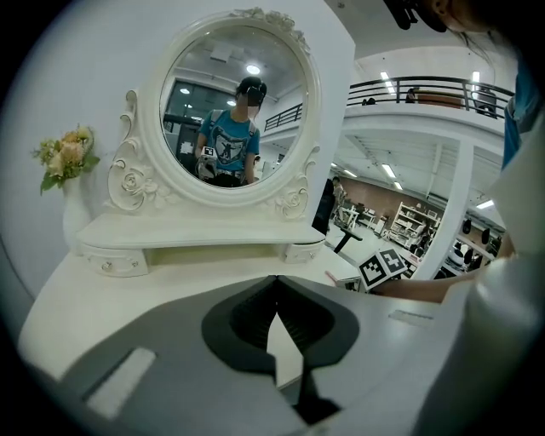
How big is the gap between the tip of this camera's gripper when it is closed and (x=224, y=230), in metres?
0.272

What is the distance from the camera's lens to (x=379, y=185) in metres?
4.057

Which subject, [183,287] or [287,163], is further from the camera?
[287,163]

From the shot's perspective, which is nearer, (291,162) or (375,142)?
(291,162)

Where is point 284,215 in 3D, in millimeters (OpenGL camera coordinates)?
(44, 3, -497)

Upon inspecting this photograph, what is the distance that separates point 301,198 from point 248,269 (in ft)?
1.082

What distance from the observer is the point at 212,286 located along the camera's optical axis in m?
0.260

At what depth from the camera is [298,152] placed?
428mm

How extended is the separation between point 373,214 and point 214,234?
224.28 inches

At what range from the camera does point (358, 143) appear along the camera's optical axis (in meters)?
2.694

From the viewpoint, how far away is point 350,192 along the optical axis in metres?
4.896

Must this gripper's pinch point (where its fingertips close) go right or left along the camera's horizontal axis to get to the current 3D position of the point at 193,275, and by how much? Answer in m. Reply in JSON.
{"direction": "left", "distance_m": 0.202}

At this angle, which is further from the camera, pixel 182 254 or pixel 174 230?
pixel 182 254

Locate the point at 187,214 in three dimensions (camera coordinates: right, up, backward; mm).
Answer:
(-244, 4, -327)

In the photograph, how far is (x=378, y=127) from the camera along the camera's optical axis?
1.559 metres

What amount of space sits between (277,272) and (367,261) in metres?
0.244

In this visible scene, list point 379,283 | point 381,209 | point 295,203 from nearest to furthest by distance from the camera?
point 379,283 → point 295,203 → point 381,209

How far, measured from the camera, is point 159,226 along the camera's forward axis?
26.1 centimetres

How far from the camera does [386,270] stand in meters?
0.192

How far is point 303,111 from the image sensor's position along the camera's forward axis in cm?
39.7

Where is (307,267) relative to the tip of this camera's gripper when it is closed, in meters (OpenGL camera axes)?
(0.110, -0.126, -0.307)

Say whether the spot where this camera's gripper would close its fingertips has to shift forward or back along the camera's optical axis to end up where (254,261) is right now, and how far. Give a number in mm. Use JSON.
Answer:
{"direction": "forward", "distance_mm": 275}

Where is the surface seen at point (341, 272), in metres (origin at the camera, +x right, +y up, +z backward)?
(0.256, -0.215, -0.426)

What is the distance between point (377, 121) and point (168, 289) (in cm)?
299.1

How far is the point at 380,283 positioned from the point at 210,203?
449mm

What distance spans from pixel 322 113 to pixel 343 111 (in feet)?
0.772

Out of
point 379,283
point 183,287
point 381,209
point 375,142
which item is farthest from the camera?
point 381,209
